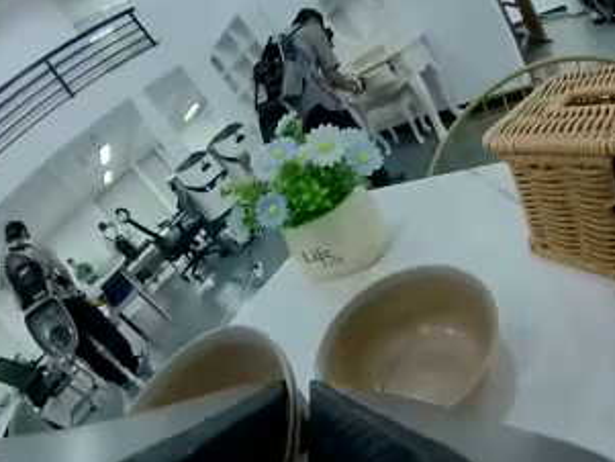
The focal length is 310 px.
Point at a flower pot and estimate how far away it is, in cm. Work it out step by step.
Location: (340, 242)
Opposite edges: (298, 263), (380, 217)
Size in the image = √((380 - 298)² + (263 - 217)²) = 94 px
Physical size ≈ 11.0 cm
Distance from the camera = focal length · physical size / size in the image = 310 · 11.0 / 94 = 36.3 cm
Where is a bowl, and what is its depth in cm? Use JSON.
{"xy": [417, 338], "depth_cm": 21.1}
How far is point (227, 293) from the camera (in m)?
2.481
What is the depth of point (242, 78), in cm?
334.0
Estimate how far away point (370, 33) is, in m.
2.207
